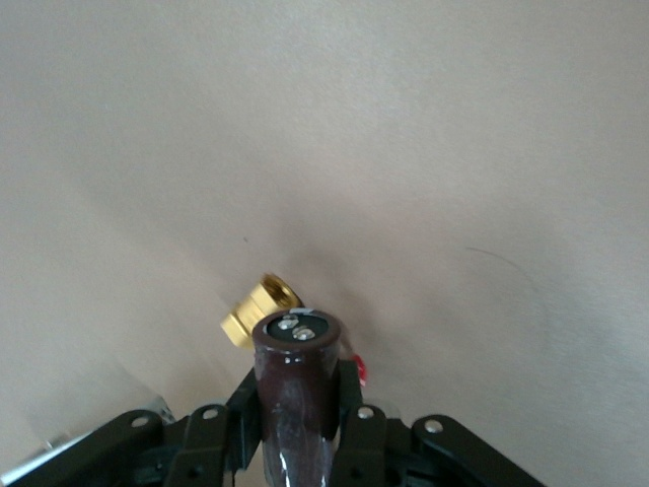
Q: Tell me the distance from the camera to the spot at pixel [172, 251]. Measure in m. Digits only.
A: 0.225
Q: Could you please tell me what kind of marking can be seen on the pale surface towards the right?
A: A thin, faint curved line
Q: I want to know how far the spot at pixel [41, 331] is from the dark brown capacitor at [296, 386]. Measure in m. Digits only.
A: 0.224
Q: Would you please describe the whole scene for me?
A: A black gripper reaches in from the bottom of the view, with a dark brown cylinder that has two metal terminals on top between its jaws. Behind the cylinder are a brass-coloured fitting and a small bit of something red. The rest of the view is mostly a plain, pale surface with soft shadows.
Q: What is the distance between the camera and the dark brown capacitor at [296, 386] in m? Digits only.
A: 0.123
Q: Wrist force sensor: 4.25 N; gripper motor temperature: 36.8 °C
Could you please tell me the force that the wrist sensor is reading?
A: The wrist force sensor is reading 4.25 N.
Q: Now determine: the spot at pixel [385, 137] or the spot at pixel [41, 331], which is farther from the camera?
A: spot at pixel [41, 331]
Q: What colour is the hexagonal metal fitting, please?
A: The hexagonal metal fitting is a brassy gold colour.
